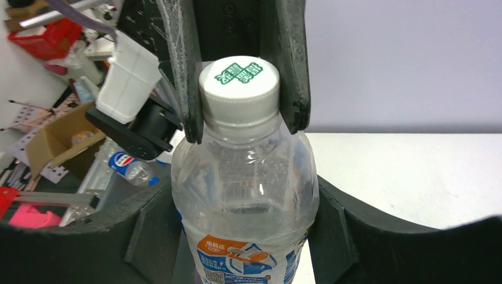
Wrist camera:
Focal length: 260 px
[request] the white cap at pixel [239, 79] how wide
A) 2.1 in
B) 0.2 in
C) 0.5 in
D) 1.0 in
[reply] D) 1.0 in
